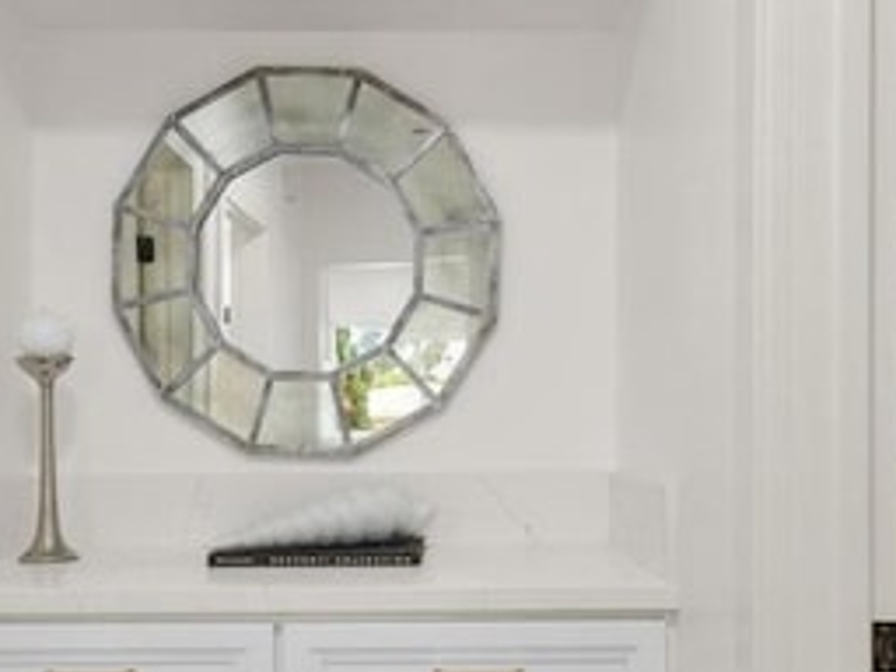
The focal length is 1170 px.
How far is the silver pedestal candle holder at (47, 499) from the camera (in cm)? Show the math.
Edges: (48, 353), (47, 565)
Real size ≈ 40.0 cm
Size in the image = √((48 − 47)² + (565 − 353)²) = 212 px
Depth = focal length × real size / size in the image = 1170 × 40.0 / 212 = 220.8 cm
